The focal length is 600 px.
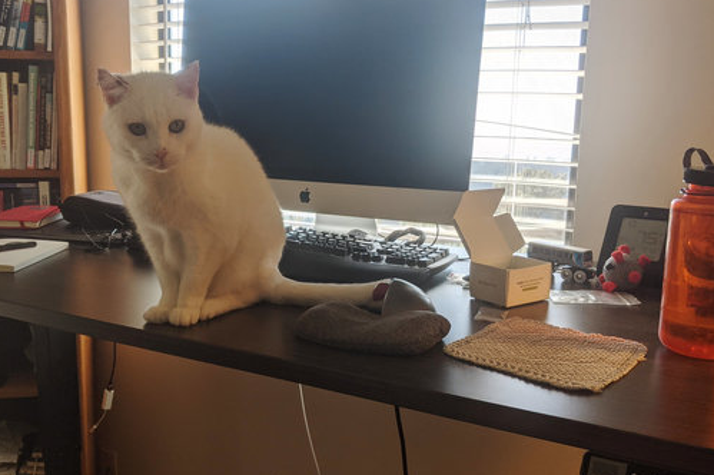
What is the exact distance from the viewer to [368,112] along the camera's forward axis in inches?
42.5

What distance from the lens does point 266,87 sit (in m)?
1.16

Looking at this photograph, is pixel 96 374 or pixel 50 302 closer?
pixel 50 302

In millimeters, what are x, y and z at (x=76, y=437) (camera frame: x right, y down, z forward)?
(-560, 399, 1179)

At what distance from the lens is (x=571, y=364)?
611 millimetres

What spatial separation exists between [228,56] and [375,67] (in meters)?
0.32

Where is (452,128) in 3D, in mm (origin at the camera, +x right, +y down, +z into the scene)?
(158, -181, 1008)

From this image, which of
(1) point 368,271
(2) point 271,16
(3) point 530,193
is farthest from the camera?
(3) point 530,193

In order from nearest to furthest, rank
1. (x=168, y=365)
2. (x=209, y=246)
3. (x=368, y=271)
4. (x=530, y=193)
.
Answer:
(x=209, y=246)
(x=368, y=271)
(x=530, y=193)
(x=168, y=365)

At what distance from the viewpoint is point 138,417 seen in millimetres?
1770

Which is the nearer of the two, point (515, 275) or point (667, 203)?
point (515, 275)

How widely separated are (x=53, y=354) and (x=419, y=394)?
2.85 feet

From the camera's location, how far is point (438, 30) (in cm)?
102

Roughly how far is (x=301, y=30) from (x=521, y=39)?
513 mm

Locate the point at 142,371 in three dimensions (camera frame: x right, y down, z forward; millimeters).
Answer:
(-633, 395, 1750)

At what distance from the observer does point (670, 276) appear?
26.5 inches

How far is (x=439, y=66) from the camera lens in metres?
1.02

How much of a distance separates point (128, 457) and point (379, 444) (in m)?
0.86

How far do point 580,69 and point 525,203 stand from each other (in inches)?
12.1

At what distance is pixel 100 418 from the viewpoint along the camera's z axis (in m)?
1.76

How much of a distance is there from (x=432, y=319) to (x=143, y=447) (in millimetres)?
1409

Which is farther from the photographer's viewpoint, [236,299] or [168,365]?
[168,365]

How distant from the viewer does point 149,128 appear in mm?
706
